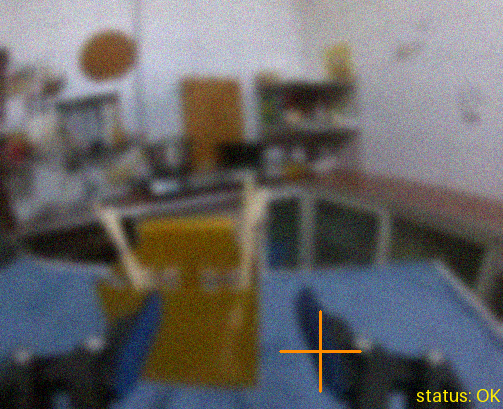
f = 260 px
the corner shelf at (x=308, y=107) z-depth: 1.80m
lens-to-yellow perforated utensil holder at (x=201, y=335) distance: 0.21m
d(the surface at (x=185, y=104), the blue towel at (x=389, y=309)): 1.62m
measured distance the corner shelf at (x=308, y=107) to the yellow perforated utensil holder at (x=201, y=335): 1.84m
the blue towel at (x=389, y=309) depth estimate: 0.34m
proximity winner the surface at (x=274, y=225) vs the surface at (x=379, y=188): the surface at (x=379, y=188)
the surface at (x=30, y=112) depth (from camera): 1.06m
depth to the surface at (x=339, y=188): 1.23m
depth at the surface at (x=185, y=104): 1.60m
